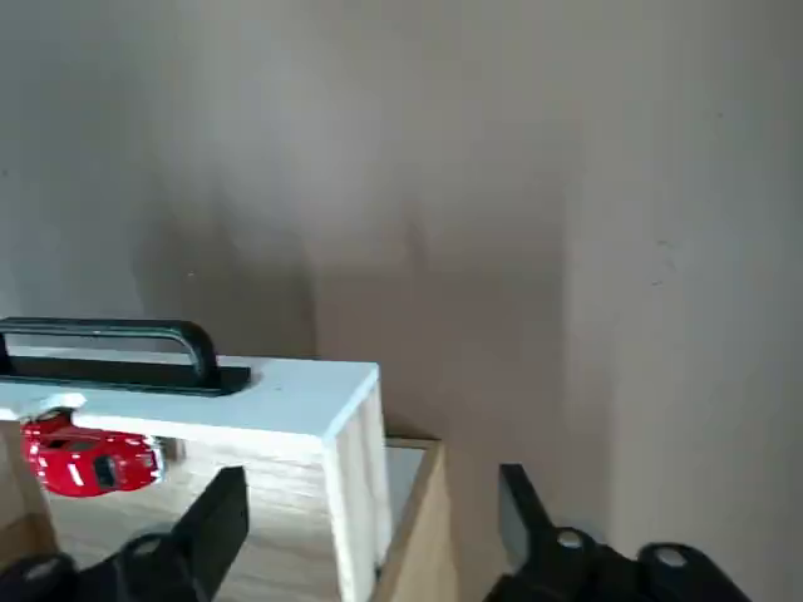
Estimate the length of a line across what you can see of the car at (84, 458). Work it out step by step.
True size ≈ 7.6 cm
Endpoints: (23, 438), (155, 482)
Size in the image = √((155 − 23)² + (482 − 438)²) = 139 px
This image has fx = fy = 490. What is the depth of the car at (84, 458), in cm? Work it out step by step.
Distance from the camera = focal length × true size / size in the image = 490 × 7.6 / 139 = 26.8 cm
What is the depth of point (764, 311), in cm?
31.8
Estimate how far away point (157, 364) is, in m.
0.279
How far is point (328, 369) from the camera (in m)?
0.278
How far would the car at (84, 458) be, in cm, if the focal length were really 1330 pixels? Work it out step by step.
Distance from the camera = focal length × true size / size in the image = 1330 × 7.6 / 139 = 72.7 cm
